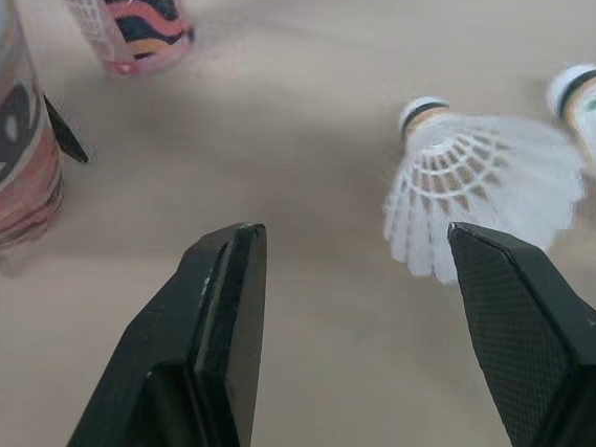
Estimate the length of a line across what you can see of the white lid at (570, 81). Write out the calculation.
Real size ≈ 2.5 cm
Endpoints: (548, 104), (588, 64)
Size in pixels = √((588 - 548)² + (104 - 64)²) = 57 px
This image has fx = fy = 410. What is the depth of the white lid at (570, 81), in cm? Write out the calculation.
Depth = focal length × real size / size in pixels = 410 × 2.5 / 57 = 18.0 cm
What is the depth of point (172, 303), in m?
0.06
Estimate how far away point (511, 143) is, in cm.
17.9
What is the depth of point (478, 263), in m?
0.09
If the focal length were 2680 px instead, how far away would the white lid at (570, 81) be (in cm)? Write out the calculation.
Depth = focal length × real size / size in pixels = 2680 × 2.5 / 57 = 117.5 cm
